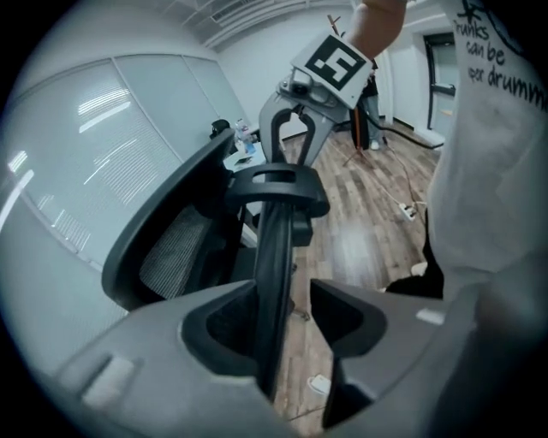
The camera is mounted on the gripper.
Input: How far apart are the spot at column 363, row 209 and the spot at column 375, row 227 in real space, point to point? A rough figure will do. Reply in plain English.
Output: A straight line from the spot at column 363, row 209 to the spot at column 375, row 227 would be 249 mm long.
Input: please estimate depth for the spot at column 375, row 227
A rough figure will do. Reply in plain English.
Output: The camera is separated from the spot at column 375, row 227 by 1067 mm.
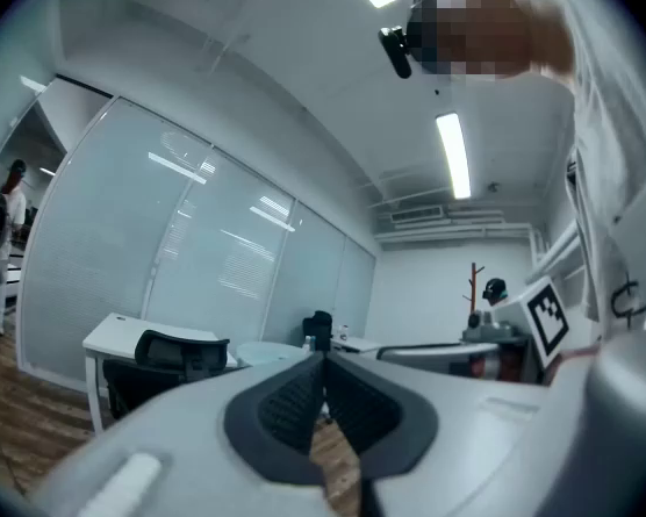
Input: How far apart are the office chair at column 164, row 363 and the spot at column 464, row 203 in real space, point to point? A rough figure will do. Reply in plain English.
Output: A straight line from the office chair at column 164, row 363 to the spot at column 464, row 203 would be 4118 mm long.
Input: please estimate depth for the spot at column 395, row 173
A rough figure will do. Reply in plain English.
Output: The camera is separated from the spot at column 395, row 173 by 2885 mm.
